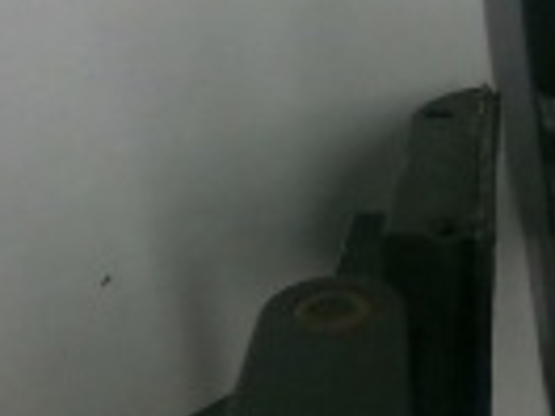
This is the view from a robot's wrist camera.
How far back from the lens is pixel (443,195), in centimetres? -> 7.2 cm
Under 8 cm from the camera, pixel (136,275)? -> no
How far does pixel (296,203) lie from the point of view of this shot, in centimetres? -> 10.2 cm
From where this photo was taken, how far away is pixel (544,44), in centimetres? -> 8.4 cm
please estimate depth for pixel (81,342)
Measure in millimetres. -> 102 mm
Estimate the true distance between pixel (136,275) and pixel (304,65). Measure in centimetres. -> 2.7 cm
